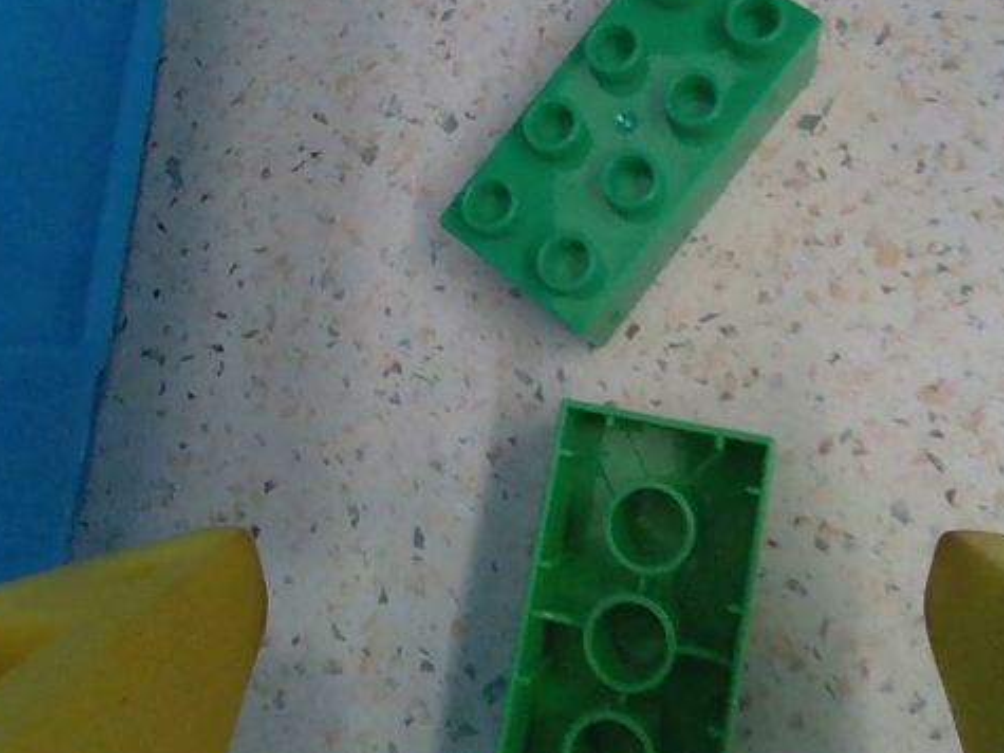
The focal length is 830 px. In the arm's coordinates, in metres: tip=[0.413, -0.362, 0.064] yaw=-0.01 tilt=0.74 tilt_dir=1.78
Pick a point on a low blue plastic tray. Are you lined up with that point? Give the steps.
Low blue plastic tray: pixel (9, 193)
Spot straight below the gripper: (628, 558)
Offset right in the picture ≈ -0.090 m
Offset up in the picture ≈ 0.052 m
Picture right, in the arm's axes = (cos(yaw), sin(yaw)) = (cos(-0.01), sin(-0.01)) = (1.000, -0.010)
Picture up, in the arm's axes = (-sin(yaw), cos(yaw)) = (0.010, 1.000)
Move = offset right × picture right + offset up × picture up = -0.090 × (1.000, -0.010) + 0.052 × (0.010, 1.000) = (-0.089, 0.053) m
Target = tip + move = (0.413, -0.362) + (-0.089, 0.053) = (0.324, -0.309) m
Length of the move = √((-0.089)² + 0.053²) = 0.104 m
Lined up (within 0.02 m)? 0.104 ≥ 0.02, so no
